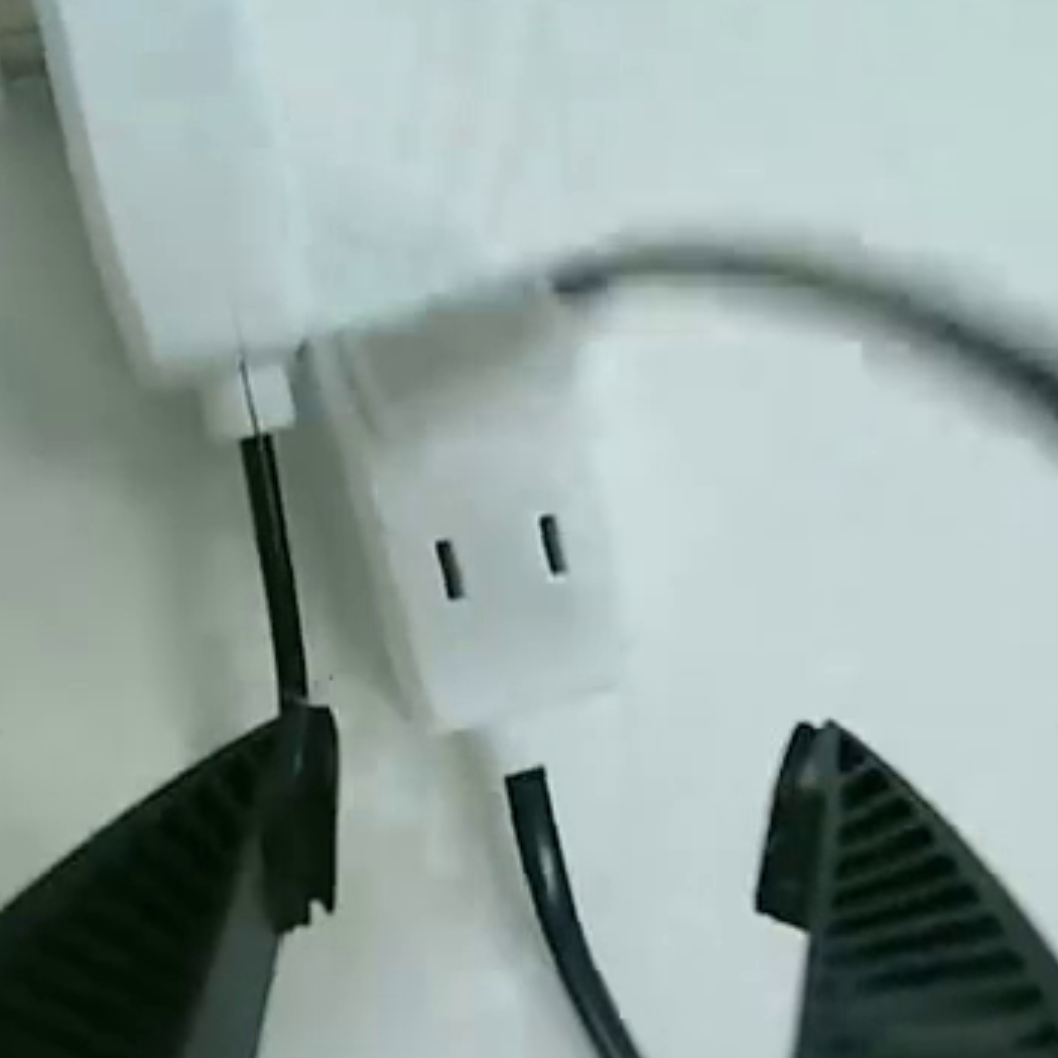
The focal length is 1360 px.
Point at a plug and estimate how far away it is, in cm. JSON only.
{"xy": [457, 409], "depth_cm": 17.0}
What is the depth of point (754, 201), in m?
0.18
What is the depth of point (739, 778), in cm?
18.6
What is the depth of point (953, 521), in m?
0.19
